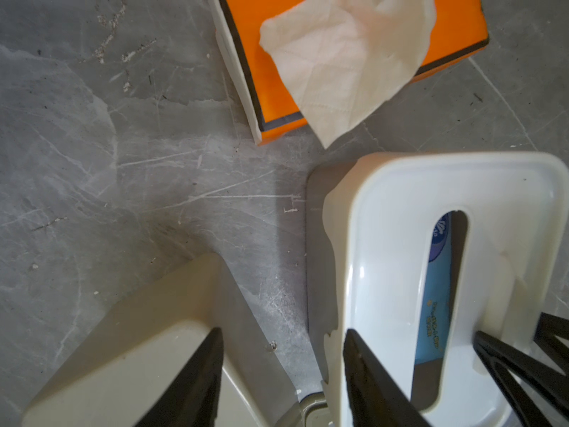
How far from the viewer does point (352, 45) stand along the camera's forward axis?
4.15 inches

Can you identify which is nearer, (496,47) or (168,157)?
(168,157)

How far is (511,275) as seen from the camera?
6.39 inches

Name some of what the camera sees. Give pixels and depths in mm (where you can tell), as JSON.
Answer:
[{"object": "orange pack", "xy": [269, 107], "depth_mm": 129}, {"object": "blue pack", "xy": [439, 296]}, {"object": "grey floor", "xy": [47, 185], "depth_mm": 186}]

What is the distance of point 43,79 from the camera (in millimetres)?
174

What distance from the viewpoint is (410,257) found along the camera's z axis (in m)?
0.14

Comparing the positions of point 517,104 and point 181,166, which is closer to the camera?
point 181,166

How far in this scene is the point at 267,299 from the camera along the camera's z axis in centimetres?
23.3

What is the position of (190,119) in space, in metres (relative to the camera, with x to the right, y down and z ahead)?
(-0.079, -0.074, 0.195)

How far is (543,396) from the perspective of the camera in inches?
5.45

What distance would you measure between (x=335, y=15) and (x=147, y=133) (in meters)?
0.16

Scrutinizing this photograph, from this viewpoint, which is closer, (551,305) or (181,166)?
(181,166)

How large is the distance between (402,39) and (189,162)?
169mm

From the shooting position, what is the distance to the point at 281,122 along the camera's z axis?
133mm

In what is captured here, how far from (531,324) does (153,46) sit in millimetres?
334

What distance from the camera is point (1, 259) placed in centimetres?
18.9

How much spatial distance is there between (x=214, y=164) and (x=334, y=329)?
15.1 centimetres

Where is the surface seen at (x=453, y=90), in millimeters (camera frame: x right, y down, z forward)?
(162, -110, 230)
